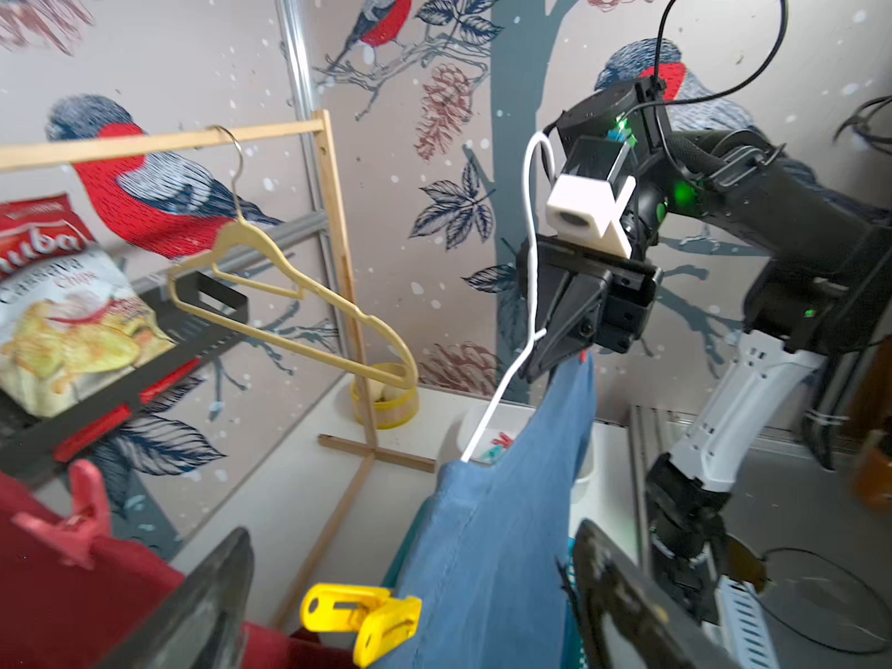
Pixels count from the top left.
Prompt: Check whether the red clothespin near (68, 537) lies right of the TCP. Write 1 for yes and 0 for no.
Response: 0

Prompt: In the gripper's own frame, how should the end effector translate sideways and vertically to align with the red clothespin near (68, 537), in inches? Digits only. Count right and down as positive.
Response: (-5.6, 2.3)

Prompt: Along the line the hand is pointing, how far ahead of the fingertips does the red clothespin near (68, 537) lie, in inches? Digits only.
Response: 1.6

